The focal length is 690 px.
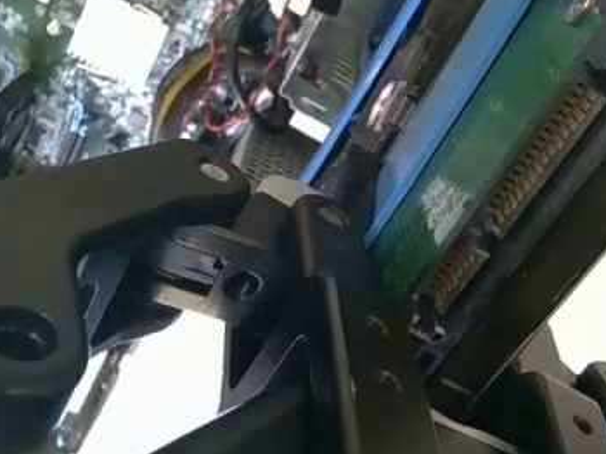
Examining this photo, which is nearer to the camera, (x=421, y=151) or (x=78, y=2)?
(x=421, y=151)

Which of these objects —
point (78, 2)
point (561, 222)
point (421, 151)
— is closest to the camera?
point (561, 222)

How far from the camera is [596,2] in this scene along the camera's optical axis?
0.306ft

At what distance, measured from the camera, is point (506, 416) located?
0.105 m

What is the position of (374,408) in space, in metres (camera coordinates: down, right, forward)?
(0.021, 0.008, 0.078)

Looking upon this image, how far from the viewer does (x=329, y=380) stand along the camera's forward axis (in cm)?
8.1

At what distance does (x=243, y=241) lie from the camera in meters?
0.108

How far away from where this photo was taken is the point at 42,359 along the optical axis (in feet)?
0.231

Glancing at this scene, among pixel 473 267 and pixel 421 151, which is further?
pixel 421 151

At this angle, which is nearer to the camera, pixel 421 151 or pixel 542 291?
pixel 542 291

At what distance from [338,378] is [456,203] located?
0.132ft

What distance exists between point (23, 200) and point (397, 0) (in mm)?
196

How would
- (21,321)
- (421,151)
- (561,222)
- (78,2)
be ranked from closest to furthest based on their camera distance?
(21,321)
(561,222)
(421,151)
(78,2)

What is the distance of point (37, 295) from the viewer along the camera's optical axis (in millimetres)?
76

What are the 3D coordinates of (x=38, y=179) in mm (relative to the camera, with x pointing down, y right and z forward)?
(-6, -34, 92)

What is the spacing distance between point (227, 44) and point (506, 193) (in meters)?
0.275

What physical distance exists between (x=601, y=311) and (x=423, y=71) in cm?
41.3

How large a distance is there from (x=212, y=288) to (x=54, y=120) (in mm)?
359

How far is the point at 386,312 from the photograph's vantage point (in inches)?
3.79

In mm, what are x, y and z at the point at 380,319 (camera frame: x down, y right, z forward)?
(13, 11, 94)

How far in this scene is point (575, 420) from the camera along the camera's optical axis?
0.096 m

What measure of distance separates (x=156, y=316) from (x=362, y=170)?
55 mm

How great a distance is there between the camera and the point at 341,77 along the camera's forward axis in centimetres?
26.8
